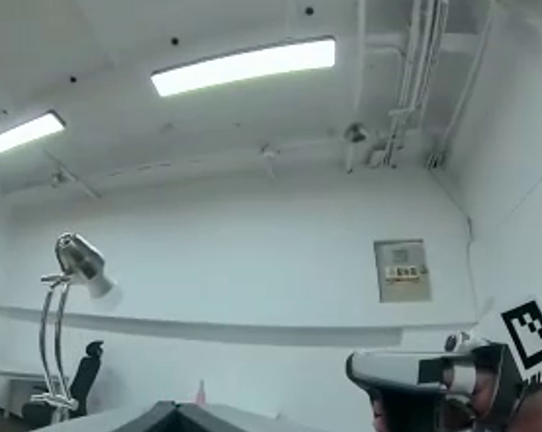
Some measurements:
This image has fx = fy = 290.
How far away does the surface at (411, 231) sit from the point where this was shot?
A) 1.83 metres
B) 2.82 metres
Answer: B
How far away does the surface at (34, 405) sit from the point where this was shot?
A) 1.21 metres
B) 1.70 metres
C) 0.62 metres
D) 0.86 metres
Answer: B
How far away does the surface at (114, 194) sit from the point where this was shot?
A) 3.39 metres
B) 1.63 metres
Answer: A
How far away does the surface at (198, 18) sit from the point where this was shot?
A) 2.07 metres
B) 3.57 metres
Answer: A
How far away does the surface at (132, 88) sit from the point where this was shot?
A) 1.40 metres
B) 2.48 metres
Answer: B
